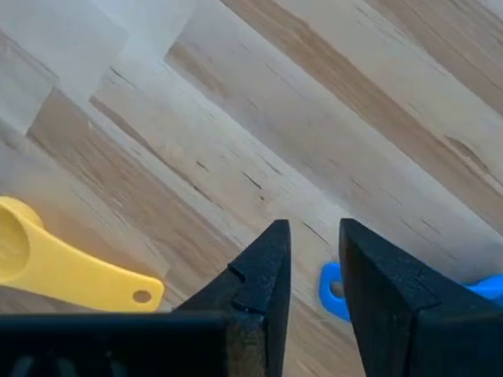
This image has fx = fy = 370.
- Report the small yellow plastic measuring cup's offset above or below the gripper's aim line in the end effector's frame.
- down by 7.4cm
- Sideways distance, fingertips to the small yellow plastic measuring cup?
- left by 18.0cm
- If the hand keeps moving straight where it points, how far until the fingertips are level with the small yellow plastic measuring cup?
- 10.0cm
